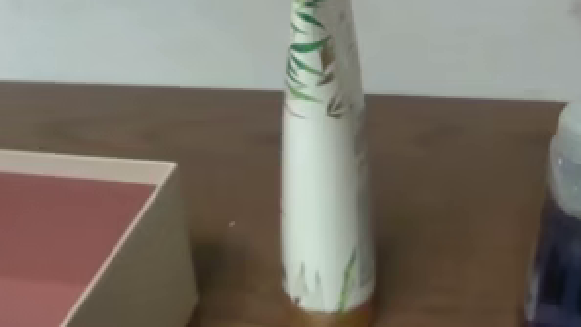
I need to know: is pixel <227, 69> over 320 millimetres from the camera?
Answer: yes
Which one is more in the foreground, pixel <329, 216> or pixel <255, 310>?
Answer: pixel <329, 216>
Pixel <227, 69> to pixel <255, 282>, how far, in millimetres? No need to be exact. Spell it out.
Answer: three hundred two millimetres
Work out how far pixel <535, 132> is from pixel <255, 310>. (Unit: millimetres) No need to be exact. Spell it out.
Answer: three hundred nine millimetres
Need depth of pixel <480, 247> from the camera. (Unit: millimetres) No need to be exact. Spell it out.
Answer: four hundred three millimetres
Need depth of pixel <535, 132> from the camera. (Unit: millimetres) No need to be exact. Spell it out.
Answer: five hundred thirty-eight millimetres
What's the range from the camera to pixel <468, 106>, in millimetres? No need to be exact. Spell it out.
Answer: five hundred eighty-seven millimetres
